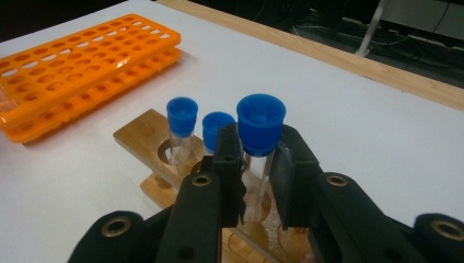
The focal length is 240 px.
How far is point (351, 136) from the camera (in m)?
0.279
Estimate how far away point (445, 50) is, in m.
1.625
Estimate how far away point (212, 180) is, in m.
0.071
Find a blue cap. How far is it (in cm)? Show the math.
Location: (262, 111)
Opposite edges: (261, 94), (261, 156)
Size in the image = 156 - 94 = 62 px
Real size ≈ 2.1 cm
Distance = focal length * real size / size in the image = 240 * 2.1 / 62 = 8.1 cm
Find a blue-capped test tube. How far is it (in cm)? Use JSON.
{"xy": [181, 106], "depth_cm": 12.9}
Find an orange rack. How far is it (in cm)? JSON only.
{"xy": [65, 75], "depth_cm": 27.7}
